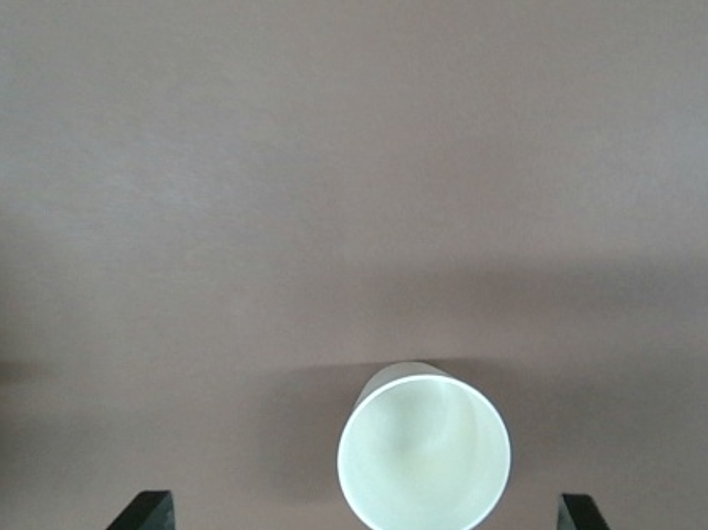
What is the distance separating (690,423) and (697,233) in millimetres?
112

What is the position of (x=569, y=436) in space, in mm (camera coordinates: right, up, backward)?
(125, -100, -366)

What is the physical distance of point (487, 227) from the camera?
14.17 inches

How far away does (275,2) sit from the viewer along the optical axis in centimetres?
35.3

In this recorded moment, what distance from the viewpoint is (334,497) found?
36.7 cm

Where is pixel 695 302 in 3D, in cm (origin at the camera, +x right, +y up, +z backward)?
(19.9, -2.2, -36.3)

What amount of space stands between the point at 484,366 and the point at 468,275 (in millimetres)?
52

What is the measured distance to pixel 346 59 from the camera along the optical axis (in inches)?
13.97

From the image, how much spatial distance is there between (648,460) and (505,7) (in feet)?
0.895

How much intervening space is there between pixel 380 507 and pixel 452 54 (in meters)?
0.239

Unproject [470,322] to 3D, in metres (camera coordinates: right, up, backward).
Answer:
(0.066, -0.033, -0.362)

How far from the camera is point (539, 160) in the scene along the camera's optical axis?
35.8 centimetres

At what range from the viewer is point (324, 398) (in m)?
0.363

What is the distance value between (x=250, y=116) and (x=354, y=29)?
0.073 m

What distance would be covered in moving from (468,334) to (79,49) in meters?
0.257

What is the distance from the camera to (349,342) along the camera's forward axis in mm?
362

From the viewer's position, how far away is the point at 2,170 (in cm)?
35.5

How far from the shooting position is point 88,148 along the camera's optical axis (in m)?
0.355
